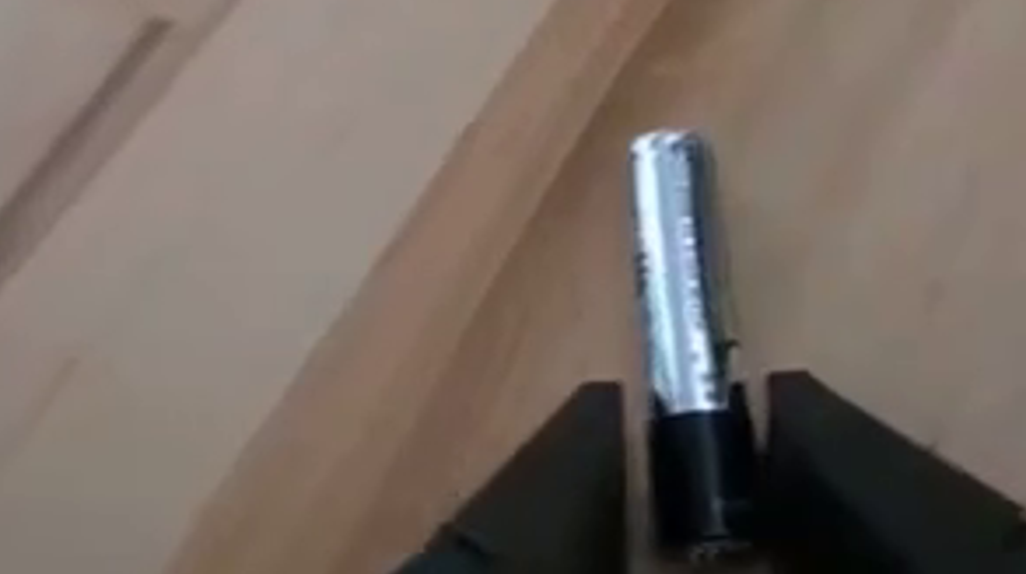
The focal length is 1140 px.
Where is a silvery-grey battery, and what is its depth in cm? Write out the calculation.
Pixel: (698, 407)
Endpoints: (680, 129), (709, 562)
Span in the image = √((709 − 680)² + (562 − 129)²) = 434 px
Real span ≈ 4.6 cm
Depth = focal length × real span / span in the image = 1140 × 4.6 / 434 = 12.1 cm
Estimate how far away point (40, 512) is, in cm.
13.0
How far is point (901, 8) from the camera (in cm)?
13.2
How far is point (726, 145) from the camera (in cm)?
12.9
